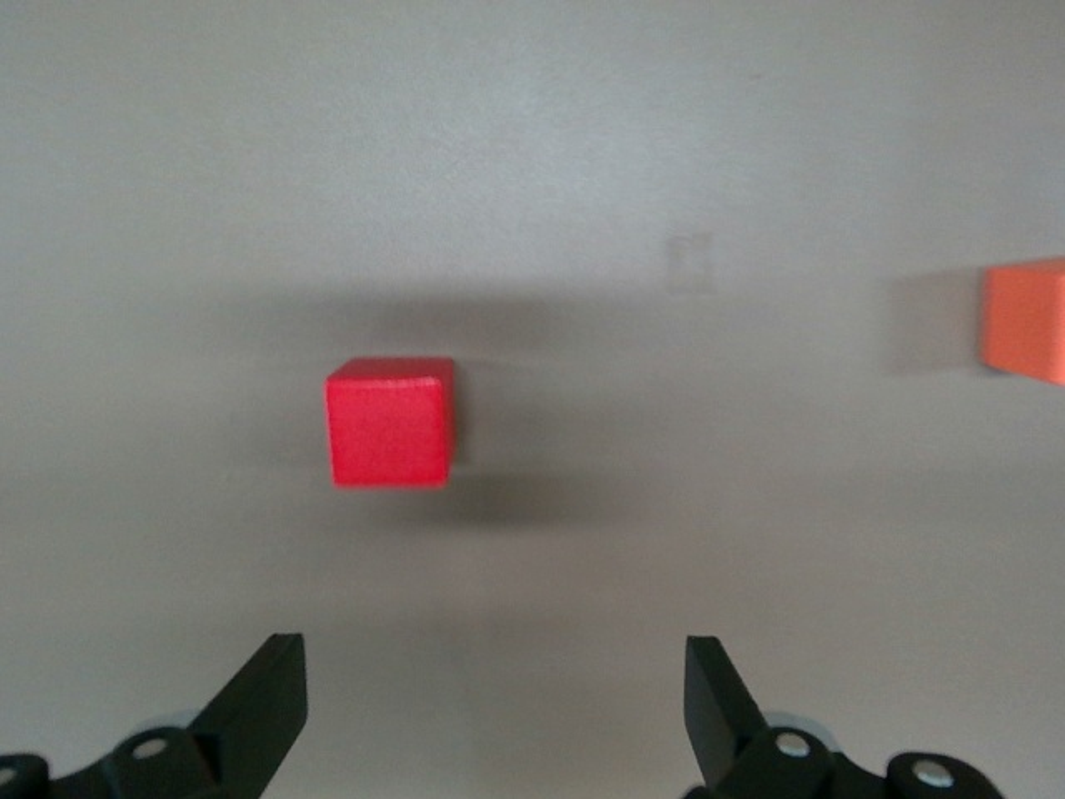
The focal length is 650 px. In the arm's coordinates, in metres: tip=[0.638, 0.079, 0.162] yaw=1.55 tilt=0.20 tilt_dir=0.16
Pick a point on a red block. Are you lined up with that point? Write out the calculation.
Red block: at (390, 416)
Going straight down, the gripper lands at: (504, 436)
Error right in the picture ≈ -0.045 m
Error up in the picture ≈ 0.030 m
Picture right, in the arm's axes = (cos(yaw), sin(yaw)) = (cos(1.55), sin(1.55)) = (0.021, 1.000)
Picture up, in the arm's axes = (-sin(yaw), cos(yaw)) = (-1.000, 0.021)
Move = error right × picture right + error up × picture up = -0.045 × (0.021, 1.000) + 0.030 × (-1.000, 0.021) = (-0.031, -0.044) m
New position = tip + move = (0.638, 0.079) + (-0.031, -0.044) = (0.607, 0.035) m
Distance to move = √((-0.031)² + (-0.044)²) = 0.054 m
Lined up (within 0.02 m)? 0.054 ≥ 0.02, so no
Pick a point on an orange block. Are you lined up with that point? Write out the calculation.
Orange block: at (1022, 292)
Going straight down, the gripper lands at: (504, 436)
Error right in the picture ≈ 0.239 m
Error up in the picture ≈ 0.069 m
Picture right, in the arm's axes = (cos(yaw), sin(yaw)) = (cos(1.55), sin(1.55)) = (0.021, 1.000)
Picture up, in the arm's axes = (-sin(yaw), cos(yaw)) = (-1.000, 0.021)
Move = error right × picture right + error up × picture up = 0.239 × (0.021, 1.000) + 0.069 × (-1.000, 0.021) = (-0.064, 0.240) m
New position = tip + move = (0.638, 0.079) + (-0.064, 0.240) = (0.574, 0.319) m
Distance to move = √((-0.064)² + 0.240²) = 0.248 m
Lined up (within 0.02 m)? 0.248 ≥ 0.02, so no
